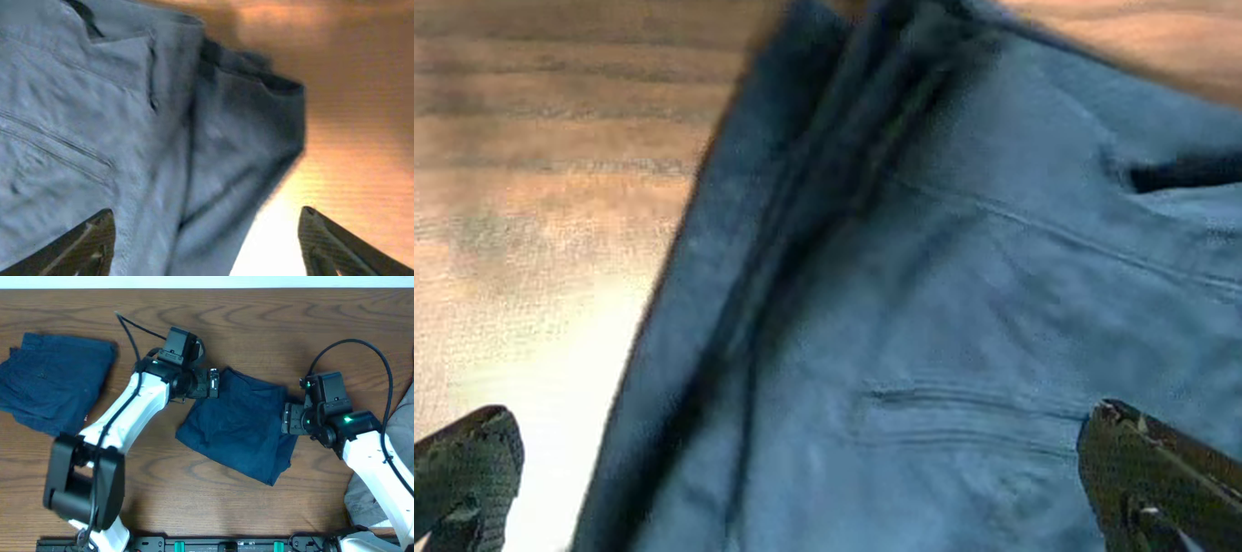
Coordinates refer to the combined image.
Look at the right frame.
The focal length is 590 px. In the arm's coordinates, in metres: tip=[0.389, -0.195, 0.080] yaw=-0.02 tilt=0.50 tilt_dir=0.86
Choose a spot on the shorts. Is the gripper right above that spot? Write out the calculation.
Shorts: pixel (980, 315)
Where the gripper would land: (703, 317)
Gap right in the image ≈ 0.097 m
Gap up in the image ≈ -0.005 m
Image right, in the arm's axes = (cos(yaw), sin(yaw)) = (cos(-0.02), sin(-0.02)) = (1.000, -0.020)
Image up, in the arm's axes = (-sin(yaw), cos(yaw)) = (0.020, 1.000)
Move = gap right · image right + gap up · image up = 0.097 · (1.000, -0.020) + (-0.005) · (0.020, 1.000) = (0.097, -0.007) m
Goal = tip + move = (0.389, -0.195) + (0.097, -0.007) = (0.486, -0.202) m
Length of the move = √(0.097² + (-0.007)²) = 0.097 m
Lined up (within 0.02 m)? 0.097 ≥ 0.02, so no
